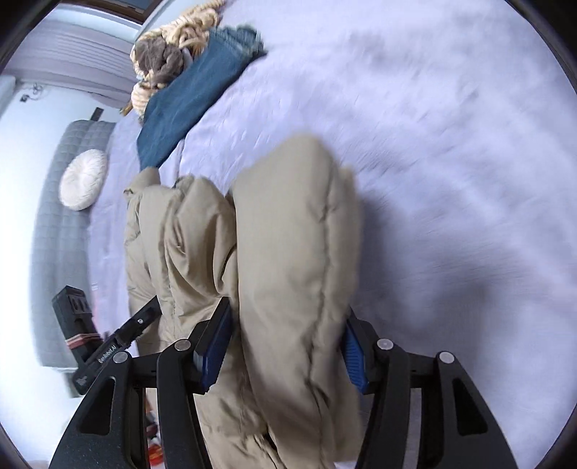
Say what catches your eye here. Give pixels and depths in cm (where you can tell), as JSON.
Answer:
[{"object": "bed", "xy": [450, 180], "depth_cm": 12.7}, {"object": "grey headboard", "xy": [58, 252]}, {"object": "round white cushion", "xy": [83, 184]}]

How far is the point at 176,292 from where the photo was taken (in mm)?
134

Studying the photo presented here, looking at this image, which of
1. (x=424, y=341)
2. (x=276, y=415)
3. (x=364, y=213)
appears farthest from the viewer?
(x=364, y=213)

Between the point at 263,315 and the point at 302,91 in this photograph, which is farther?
the point at 302,91

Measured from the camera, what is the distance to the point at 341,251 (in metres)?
0.093

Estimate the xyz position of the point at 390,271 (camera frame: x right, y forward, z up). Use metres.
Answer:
(0.077, 0.144, -0.018)

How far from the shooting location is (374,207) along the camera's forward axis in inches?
6.06

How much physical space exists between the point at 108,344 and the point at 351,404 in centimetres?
22.4

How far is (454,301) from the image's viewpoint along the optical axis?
0.370 ft

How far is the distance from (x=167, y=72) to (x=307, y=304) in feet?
2.237

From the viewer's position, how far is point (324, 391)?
87mm

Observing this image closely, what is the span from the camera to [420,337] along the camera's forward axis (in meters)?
0.122

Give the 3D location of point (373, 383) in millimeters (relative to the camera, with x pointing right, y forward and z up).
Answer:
(32, 61, -48)

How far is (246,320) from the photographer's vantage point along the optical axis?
4.05 inches

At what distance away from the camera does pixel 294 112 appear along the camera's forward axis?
21.4cm

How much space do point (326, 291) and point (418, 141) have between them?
0.148 metres

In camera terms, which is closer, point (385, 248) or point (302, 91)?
point (385, 248)

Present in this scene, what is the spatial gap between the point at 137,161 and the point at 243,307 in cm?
70.2
